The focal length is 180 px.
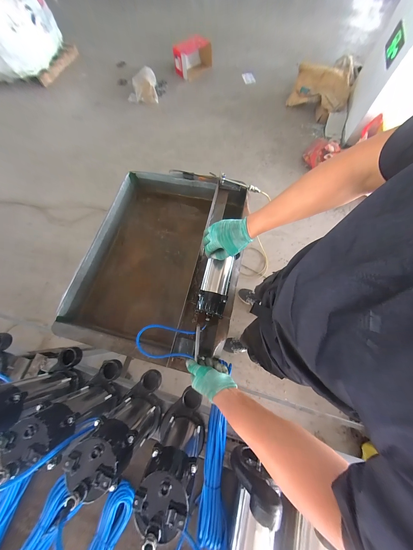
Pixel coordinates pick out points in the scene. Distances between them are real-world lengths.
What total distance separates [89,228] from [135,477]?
5.761 feet

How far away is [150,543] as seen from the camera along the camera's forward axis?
251 mm

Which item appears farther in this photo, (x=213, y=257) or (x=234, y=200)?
(x=234, y=200)

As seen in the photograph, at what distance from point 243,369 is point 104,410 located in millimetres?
988

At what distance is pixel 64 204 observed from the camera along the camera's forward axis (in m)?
1.860

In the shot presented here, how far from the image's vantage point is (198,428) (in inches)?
17.57

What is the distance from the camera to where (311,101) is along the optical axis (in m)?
1.834

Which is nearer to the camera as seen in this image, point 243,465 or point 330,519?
point 330,519

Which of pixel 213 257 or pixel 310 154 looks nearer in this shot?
pixel 213 257

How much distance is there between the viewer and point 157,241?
0.895m

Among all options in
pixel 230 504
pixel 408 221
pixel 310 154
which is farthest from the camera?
pixel 310 154

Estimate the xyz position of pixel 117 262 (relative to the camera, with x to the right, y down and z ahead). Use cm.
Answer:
(-38.1, -5.3, 75.7)

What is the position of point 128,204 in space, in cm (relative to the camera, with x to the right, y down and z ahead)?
(-36.2, -32.7, 82.3)

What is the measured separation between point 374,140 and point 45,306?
77.63 inches

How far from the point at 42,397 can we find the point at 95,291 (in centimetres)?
38.8

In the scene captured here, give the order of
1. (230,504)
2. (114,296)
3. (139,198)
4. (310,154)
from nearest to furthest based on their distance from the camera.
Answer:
1. (230,504)
2. (114,296)
3. (139,198)
4. (310,154)

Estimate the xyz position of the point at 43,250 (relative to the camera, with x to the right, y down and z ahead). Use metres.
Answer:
(-1.418, -0.215, 1.542)

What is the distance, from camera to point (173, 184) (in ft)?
2.731

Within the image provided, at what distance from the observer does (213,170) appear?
66.30 inches

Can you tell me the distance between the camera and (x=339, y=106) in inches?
67.45

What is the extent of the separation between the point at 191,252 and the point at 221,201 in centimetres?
25.4

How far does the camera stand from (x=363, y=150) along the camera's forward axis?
297 mm

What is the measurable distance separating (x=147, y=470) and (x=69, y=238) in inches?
72.82
